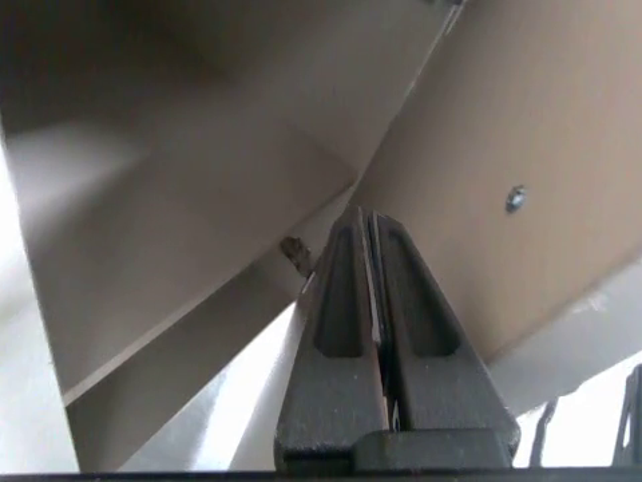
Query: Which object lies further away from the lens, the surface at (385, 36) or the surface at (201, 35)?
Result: The farther one is the surface at (201, 35).
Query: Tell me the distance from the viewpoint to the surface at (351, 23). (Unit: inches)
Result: It's roughly 15.8 in from the lens.
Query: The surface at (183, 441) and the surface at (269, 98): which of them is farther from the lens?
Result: The surface at (183, 441), it's more distant.
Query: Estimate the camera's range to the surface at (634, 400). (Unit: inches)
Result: 15.4 in or so.
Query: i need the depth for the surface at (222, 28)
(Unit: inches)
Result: 18.5 in from the camera.
